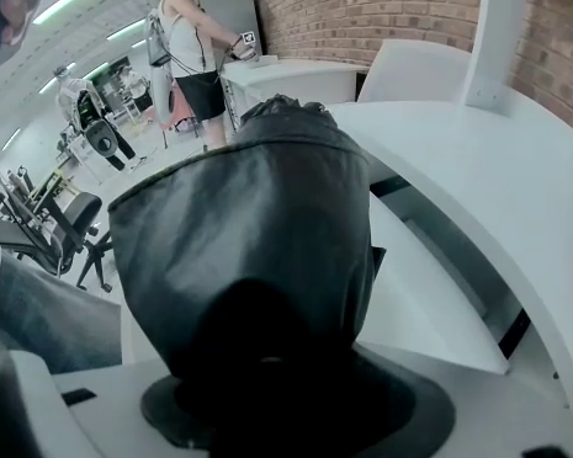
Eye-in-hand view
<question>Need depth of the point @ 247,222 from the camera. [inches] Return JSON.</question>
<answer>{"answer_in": 3.1}</answer>
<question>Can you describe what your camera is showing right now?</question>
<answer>A shiny black leather-like object fills the middle of the view, with white tables, office chairs, a brick wall and a few people in a bright room behind it.</answer>
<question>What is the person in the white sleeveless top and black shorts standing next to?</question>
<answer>a white table</answer>
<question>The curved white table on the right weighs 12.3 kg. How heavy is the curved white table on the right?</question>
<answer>12.3 kg</answer>
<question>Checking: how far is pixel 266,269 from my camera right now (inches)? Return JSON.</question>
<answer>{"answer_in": 3.1}</answer>
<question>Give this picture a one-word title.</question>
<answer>Workspace</answer>
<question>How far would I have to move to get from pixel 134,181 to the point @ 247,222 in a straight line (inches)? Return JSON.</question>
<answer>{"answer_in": 105.9}</answer>
